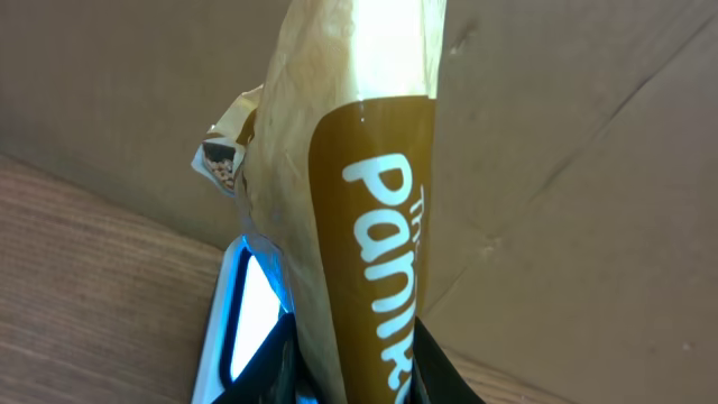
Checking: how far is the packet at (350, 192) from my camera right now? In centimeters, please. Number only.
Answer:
5.9
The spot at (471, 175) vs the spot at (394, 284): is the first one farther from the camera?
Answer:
yes
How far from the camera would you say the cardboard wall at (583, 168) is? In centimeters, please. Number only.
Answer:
23.4
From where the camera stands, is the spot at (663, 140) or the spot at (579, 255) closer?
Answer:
spot at (663, 140)
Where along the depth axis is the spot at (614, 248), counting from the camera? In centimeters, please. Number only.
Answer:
26.4
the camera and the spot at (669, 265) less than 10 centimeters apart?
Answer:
no
